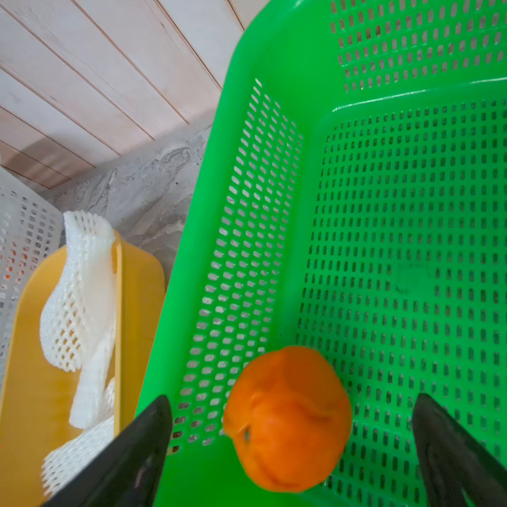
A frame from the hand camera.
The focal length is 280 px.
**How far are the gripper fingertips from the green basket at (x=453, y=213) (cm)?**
17.3

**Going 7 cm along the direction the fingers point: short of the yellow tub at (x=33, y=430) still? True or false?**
True

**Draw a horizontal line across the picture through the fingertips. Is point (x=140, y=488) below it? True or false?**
True

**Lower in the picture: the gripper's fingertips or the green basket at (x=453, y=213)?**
The gripper's fingertips

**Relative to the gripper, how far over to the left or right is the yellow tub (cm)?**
25.8 left

